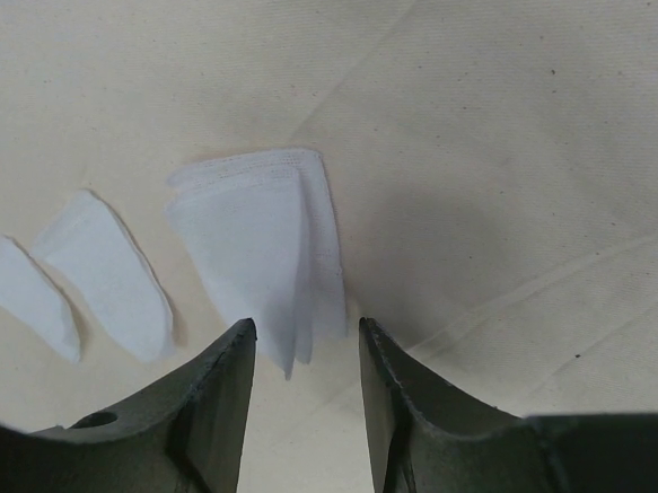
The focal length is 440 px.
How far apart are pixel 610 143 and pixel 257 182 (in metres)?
0.10

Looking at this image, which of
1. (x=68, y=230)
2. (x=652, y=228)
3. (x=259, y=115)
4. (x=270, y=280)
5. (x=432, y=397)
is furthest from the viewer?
(x=68, y=230)

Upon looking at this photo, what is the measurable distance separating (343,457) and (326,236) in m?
0.10

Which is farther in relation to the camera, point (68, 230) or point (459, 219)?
point (68, 230)

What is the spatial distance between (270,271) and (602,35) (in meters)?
0.12

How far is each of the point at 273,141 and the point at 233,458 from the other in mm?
89

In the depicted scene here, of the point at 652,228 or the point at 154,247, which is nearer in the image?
the point at 652,228

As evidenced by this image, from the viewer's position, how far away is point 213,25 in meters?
0.13

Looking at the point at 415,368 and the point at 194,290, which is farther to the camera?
the point at 194,290

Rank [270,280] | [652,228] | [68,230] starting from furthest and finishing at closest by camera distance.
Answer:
1. [68,230]
2. [270,280]
3. [652,228]

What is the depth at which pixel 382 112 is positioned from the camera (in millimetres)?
117

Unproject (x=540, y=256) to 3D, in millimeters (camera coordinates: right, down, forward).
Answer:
(56, 3, 117)

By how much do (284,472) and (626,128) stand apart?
0.20 meters

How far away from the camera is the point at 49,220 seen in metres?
0.20

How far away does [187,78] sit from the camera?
13.7cm

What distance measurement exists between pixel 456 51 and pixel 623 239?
6.1 centimetres

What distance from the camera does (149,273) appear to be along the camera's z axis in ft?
0.60

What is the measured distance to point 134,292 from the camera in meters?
0.19

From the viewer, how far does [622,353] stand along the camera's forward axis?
0.12 metres

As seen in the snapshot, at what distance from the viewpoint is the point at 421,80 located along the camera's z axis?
0.11 meters

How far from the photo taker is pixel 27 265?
0.713 feet

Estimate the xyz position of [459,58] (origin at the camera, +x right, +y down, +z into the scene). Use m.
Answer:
(0.031, -0.045, 0.104)

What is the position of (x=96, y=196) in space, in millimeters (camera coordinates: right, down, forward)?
(-94, -20, 177)
